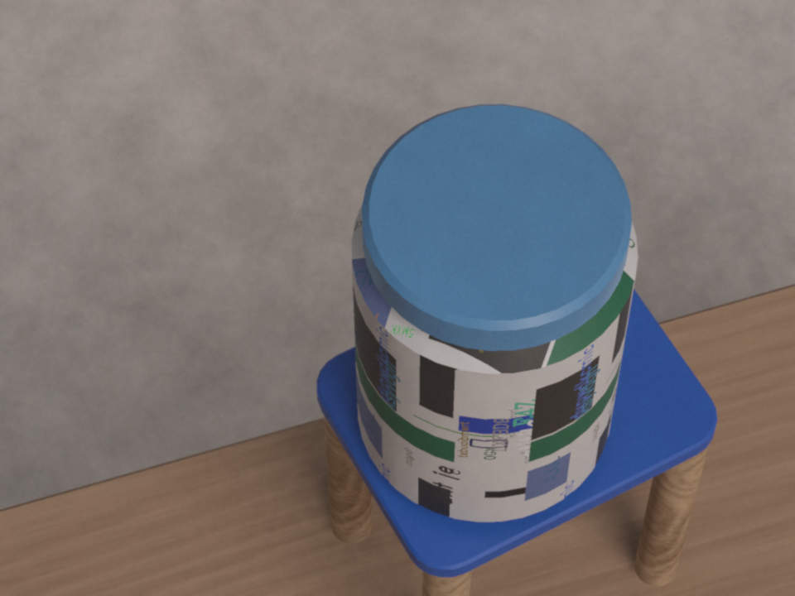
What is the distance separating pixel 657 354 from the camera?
2.408 ft

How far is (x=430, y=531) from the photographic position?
702 mm

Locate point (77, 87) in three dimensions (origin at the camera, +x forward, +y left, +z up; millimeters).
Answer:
(1681, 240, 158)

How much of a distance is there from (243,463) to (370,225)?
0.805 feet

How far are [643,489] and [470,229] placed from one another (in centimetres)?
24.9

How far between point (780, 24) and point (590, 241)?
113.9 cm

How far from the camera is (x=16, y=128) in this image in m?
1.662

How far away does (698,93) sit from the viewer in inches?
66.01

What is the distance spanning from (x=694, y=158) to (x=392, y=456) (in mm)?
997

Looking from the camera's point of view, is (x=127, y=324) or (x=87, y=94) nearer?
(x=127, y=324)

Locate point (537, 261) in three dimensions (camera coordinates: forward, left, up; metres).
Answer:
(0.610, -0.038, 0.010)

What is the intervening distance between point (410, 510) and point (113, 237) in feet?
3.076

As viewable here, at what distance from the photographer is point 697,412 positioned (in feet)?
2.372

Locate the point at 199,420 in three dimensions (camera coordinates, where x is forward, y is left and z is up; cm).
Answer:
(153.7, 13.5, -8.4)

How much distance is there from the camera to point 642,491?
83.5cm

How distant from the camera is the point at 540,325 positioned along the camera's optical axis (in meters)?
0.602

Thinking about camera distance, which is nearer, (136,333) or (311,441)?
(311,441)

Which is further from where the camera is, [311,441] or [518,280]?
[311,441]

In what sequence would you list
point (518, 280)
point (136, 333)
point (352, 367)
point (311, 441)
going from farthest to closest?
point (136, 333) → point (311, 441) → point (352, 367) → point (518, 280)

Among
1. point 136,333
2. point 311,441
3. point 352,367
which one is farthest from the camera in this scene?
point 136,333

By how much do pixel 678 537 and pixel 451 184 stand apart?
21.3cm

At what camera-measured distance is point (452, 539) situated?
701 mm

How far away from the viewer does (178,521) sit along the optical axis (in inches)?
32.64
